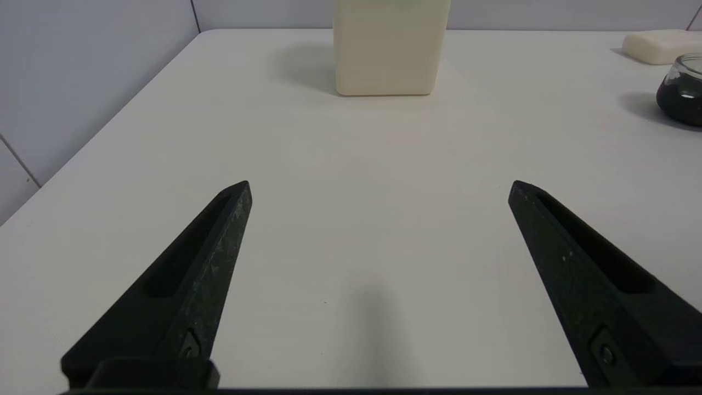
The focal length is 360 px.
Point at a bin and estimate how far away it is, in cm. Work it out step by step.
Pixel: (389, 50)
Edges: (334, 48), (441, 48)
Size in pixels = 441 - 334 = 107 px
Actual size ≈ 10.8 cm
Depth = focal length * actual size / size in pixels = 360 * 10.8 / 107 = 36.3 cm
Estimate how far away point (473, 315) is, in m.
0.200
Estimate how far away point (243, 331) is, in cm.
19.4
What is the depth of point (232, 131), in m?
0.345
